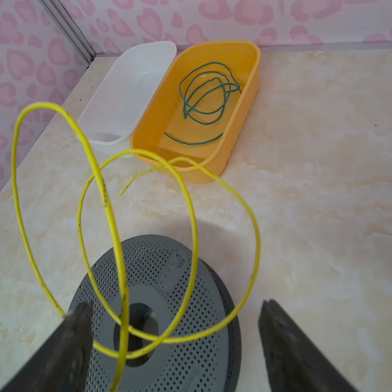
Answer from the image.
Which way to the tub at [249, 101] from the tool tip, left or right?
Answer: right
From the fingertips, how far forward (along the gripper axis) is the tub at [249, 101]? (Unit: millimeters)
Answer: approx. 341 millimeters
